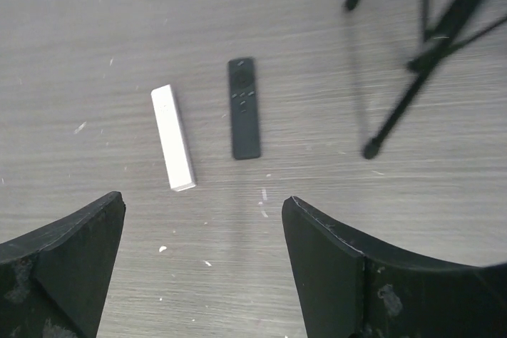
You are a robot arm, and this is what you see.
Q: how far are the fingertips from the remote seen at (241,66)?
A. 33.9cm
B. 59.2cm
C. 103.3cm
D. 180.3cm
A
